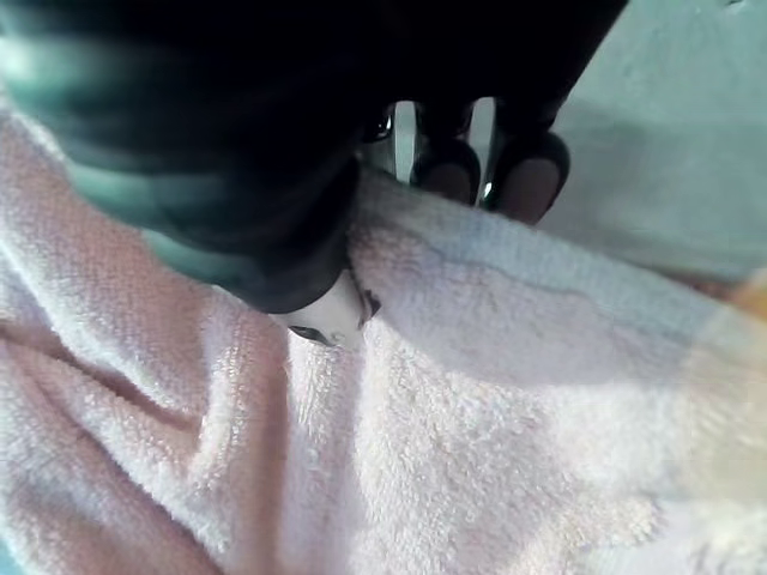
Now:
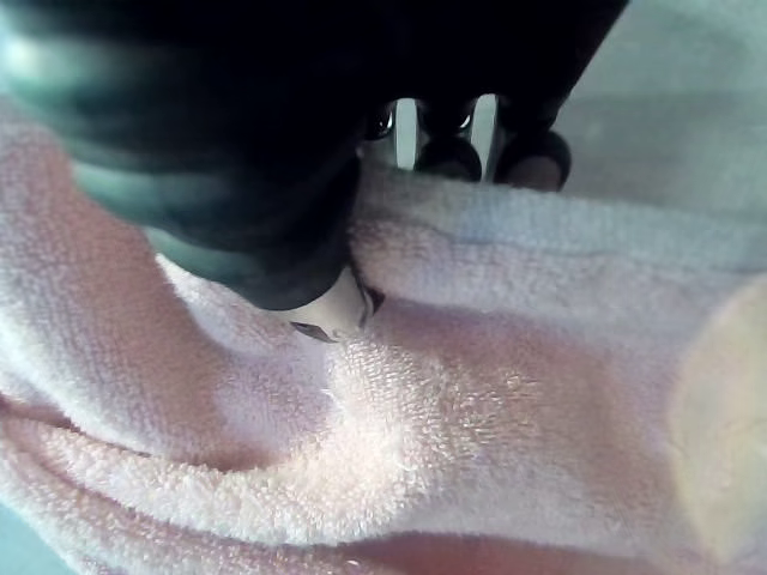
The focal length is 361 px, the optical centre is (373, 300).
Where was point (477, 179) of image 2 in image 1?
on the gripper
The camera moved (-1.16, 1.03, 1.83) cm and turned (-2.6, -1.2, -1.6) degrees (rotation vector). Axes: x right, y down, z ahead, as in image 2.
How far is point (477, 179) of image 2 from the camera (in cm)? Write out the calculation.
Match in image 1: it moves with the camera, so can't triangulate
Depth by eye ≈ 10.1 cm
